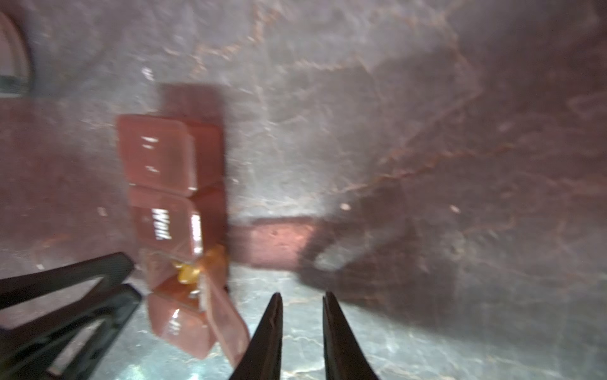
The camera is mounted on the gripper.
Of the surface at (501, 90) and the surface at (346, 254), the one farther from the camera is the surface at (346, 254).
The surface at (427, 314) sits 0.089 m from the camera.
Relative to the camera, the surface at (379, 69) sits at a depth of 0.073 m.
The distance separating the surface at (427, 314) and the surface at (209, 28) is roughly 0.144 m.
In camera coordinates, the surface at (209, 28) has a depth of 0.089 m.
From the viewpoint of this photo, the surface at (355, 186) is 0.085 m away.
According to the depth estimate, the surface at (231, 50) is 0.089 m from the camera.
